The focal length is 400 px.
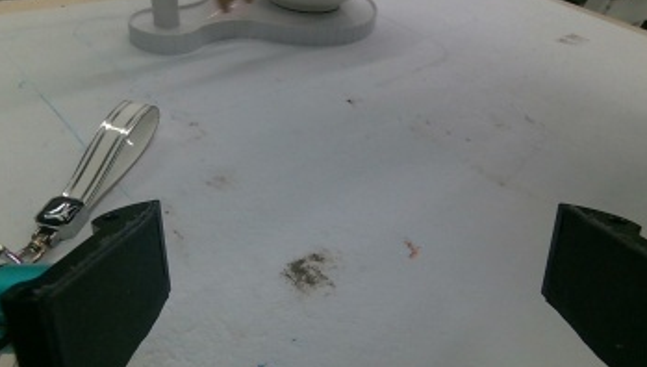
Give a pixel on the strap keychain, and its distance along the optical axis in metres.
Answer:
[99,173], 0.193 metres

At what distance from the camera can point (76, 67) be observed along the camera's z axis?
0.280 meters

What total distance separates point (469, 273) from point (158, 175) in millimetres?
169

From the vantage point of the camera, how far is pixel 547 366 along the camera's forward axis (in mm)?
167

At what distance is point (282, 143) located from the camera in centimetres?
25.1

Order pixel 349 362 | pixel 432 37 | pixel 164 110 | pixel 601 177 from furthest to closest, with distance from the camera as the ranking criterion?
pixel 432 37 → pixel 601 177 → pixel 164 110 → pixel 349 362

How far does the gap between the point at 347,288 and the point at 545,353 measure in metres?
0.089

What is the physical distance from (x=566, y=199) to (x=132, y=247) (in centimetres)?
26.0

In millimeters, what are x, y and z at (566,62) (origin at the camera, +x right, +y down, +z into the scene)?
(259, -129, 436)

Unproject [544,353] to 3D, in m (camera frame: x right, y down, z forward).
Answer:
(0.095, 0.073, 0.172)

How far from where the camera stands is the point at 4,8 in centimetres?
32.9

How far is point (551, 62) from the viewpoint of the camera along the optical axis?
42.9 centimetres

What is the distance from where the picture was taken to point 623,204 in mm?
261

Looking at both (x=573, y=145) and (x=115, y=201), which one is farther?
(x=573, y=145)

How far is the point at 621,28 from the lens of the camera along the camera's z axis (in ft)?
1.851

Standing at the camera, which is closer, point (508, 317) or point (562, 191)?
point (508, 317)

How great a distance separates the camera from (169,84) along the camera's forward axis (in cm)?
28.2

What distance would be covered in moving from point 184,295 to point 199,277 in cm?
1.0
